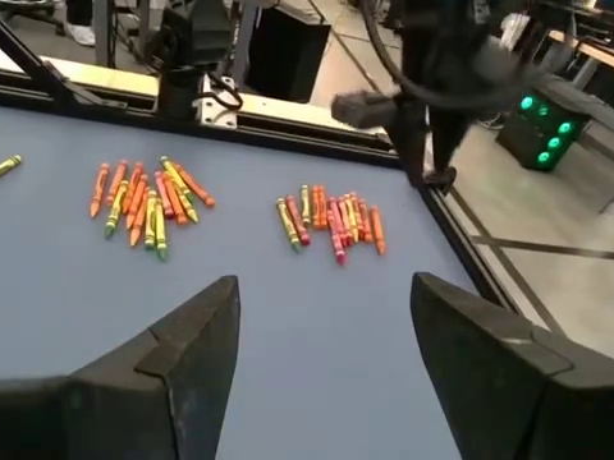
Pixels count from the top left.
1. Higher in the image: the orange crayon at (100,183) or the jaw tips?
The orange crayon at (100,183)
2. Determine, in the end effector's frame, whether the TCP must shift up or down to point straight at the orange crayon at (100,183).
Down
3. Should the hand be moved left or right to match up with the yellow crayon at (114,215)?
Left
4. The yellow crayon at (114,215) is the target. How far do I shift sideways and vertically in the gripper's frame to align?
Left by 18.2 centimetres, down by 8.0 centimetres
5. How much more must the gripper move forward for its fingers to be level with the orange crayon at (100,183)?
34.1 centimetres
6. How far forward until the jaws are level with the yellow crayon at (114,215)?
29.9 centimetres
